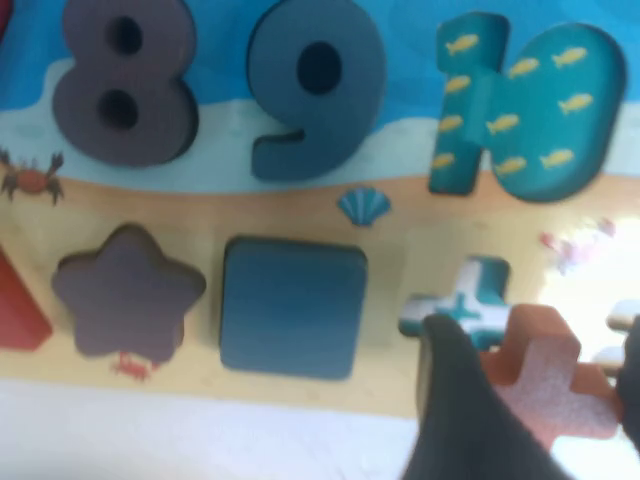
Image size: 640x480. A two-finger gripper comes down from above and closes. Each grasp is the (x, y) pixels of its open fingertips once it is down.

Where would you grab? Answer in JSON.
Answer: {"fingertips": [[288, 411], [302, 185]]}

